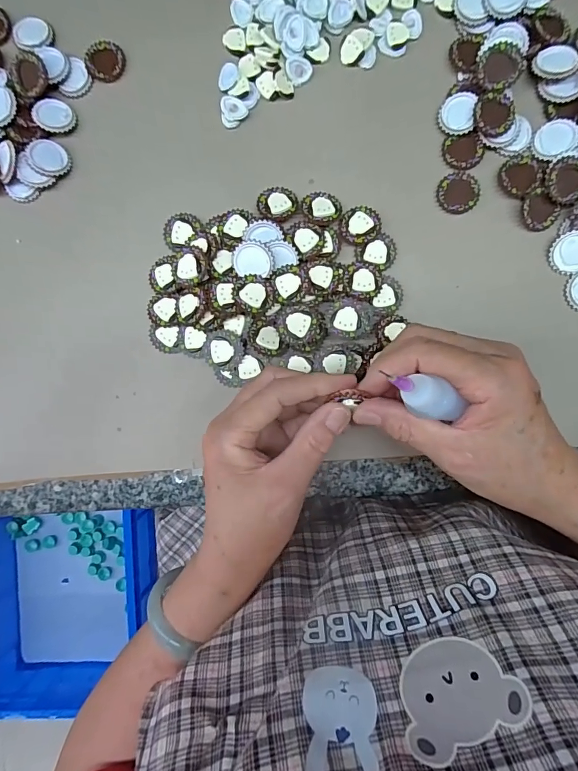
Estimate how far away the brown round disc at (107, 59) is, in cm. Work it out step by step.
Edge pixels: (105, 40), (105, 83)
Real size ≈ 3.2 cm
Size in pixels = 83 - 40 = 43 px
Focal length ≈ 400 px
Distance from the camera = focal length × real size / size in pixels = 400 × 3.2 / 43 = 29.8 cm
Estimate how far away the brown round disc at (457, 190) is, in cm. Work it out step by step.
Edge pixels: (435, 193), (480, 193)
Real size ≈ 3.2 cm
Size in pixels = 480 - 435 = 45 px
Distance from the camera = focal length × real size / size in pixels = 400 × 3.2 / 45 = 28.4 cm
